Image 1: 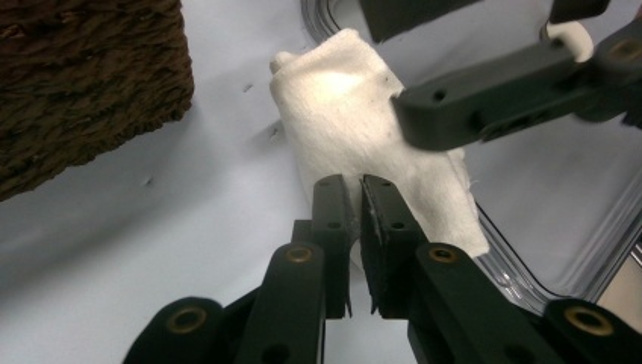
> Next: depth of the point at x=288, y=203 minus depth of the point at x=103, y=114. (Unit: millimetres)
32 mm
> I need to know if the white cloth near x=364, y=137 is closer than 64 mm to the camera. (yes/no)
no
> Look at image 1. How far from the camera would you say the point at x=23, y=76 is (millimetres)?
72 mm
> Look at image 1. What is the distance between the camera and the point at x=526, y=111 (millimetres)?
79 mm
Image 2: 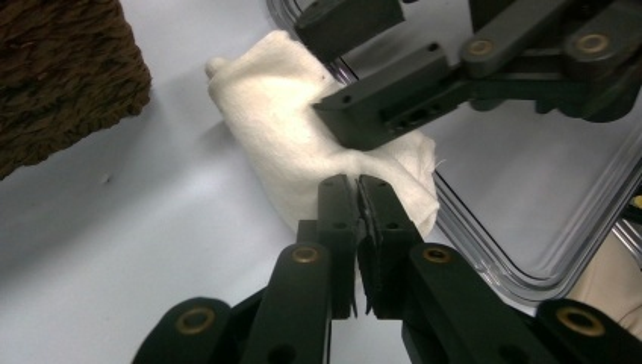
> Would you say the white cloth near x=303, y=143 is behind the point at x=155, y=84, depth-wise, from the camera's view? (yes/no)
no
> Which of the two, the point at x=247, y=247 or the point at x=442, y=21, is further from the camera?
the point at x=442, y=21
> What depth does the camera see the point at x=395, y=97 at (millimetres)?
96 mm
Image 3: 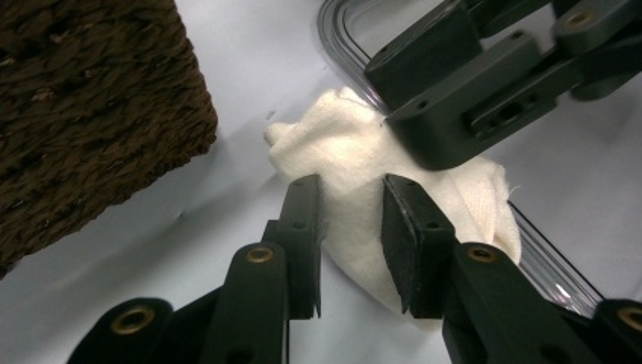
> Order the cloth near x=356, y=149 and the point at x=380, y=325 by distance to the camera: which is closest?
the cloth near x=356, y=149
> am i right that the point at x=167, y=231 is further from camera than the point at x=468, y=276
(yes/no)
yes
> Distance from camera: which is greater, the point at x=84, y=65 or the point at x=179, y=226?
the point at x=179, y=226
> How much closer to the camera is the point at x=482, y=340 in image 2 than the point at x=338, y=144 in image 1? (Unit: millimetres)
49 mm
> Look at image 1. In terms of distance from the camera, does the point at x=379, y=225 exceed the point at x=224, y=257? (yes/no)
no
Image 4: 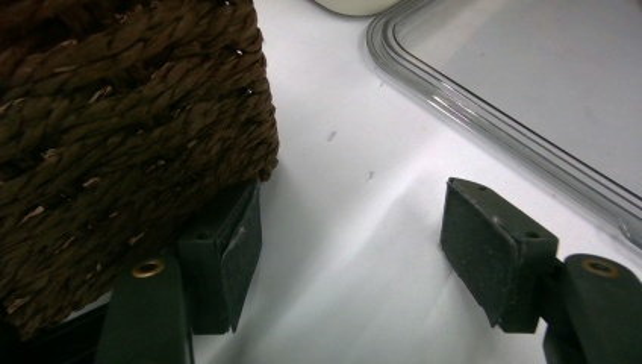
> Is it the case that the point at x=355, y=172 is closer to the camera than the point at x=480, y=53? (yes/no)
yes
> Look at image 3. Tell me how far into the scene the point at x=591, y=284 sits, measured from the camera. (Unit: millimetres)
131 mm
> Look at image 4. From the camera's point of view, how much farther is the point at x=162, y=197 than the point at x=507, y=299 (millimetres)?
20 mm
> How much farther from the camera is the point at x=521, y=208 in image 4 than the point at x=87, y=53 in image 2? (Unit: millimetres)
24 mm
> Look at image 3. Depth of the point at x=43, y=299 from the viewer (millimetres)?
105 mm
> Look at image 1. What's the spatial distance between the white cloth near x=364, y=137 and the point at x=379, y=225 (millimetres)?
29 mm
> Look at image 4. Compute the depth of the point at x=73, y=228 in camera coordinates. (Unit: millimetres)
71 mm
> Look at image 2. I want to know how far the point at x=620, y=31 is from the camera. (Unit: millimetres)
74 mm
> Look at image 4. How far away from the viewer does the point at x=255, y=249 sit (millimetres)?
89 mm
